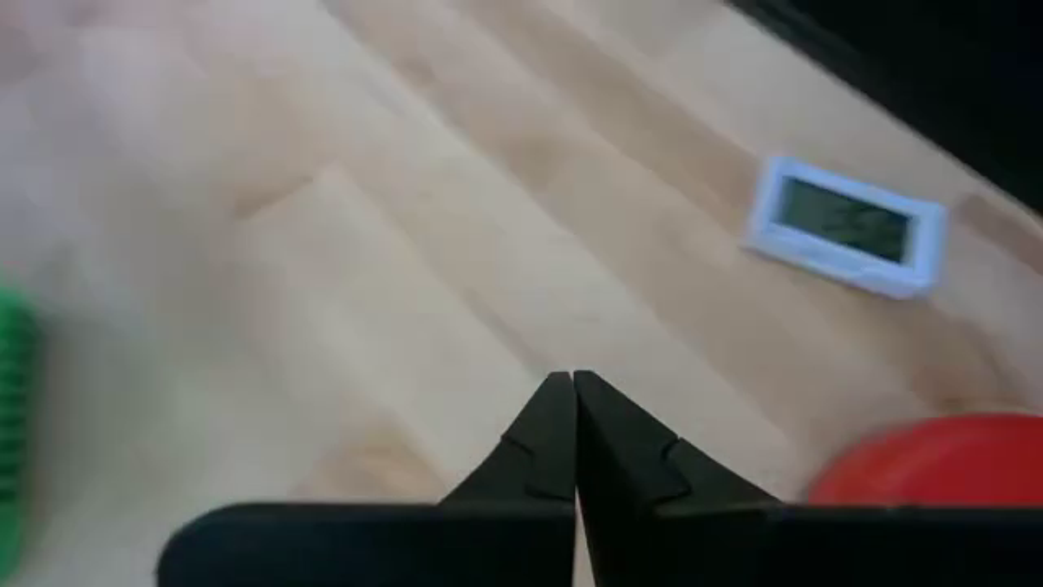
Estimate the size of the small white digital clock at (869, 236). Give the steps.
True size ≈ 6.3 cm
Endpoints: (757, 201), (940, 258)
Size in the image = √((940 − 757)² + (258 − 201)²) = 192 px
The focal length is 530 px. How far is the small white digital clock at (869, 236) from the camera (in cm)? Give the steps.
Depth = focal length × true size / size in the image = 530 × 6.3 / 192 = 17.4 cm
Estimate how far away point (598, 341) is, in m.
0.180
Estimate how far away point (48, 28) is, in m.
0.230
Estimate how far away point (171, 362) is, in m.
0.176
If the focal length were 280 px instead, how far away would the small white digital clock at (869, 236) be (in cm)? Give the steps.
Depth = focal length × true size / size in the image = 280 × 6.3 / 192 = 9.2 cm
